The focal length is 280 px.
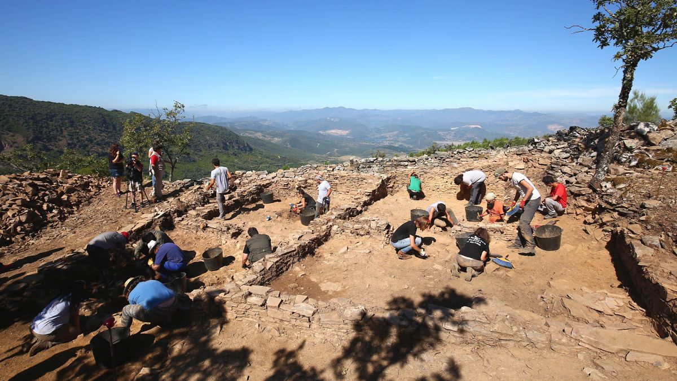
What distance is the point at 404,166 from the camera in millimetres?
16125

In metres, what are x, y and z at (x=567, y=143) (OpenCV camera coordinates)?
(10.97, -2.24, 13.29)

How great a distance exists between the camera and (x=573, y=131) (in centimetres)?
1418

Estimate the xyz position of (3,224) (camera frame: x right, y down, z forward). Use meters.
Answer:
(-11.44, 1.15, 9.48)

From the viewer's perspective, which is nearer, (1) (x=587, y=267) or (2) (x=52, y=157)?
(1) (x=587, y=267)

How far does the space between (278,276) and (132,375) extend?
133 inches

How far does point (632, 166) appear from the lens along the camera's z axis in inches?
374

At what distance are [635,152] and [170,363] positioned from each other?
596 inches

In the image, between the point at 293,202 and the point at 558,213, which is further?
the point at 293,202

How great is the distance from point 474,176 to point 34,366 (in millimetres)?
12891

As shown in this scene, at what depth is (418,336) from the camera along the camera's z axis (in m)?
4.98

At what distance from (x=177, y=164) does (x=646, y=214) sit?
7042cm

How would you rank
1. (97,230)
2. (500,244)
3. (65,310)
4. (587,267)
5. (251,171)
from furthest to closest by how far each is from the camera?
1. (251,171)
2. (97,230)
3. (500,244)
4. (587,267)
5. (65,310)

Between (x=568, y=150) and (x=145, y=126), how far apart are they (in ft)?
77.5

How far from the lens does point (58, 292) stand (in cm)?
655

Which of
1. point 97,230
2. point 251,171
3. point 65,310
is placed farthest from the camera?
point 251,171

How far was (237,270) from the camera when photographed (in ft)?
26.4

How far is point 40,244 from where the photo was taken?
372 inches

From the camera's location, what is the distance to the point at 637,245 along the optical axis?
20.3 ft

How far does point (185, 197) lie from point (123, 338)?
28.1 feet

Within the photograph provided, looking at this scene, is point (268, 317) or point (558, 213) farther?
point (558, 213)

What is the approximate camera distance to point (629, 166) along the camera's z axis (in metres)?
9.54

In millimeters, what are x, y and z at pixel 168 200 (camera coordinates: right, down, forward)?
(-7309, 438, 11977)
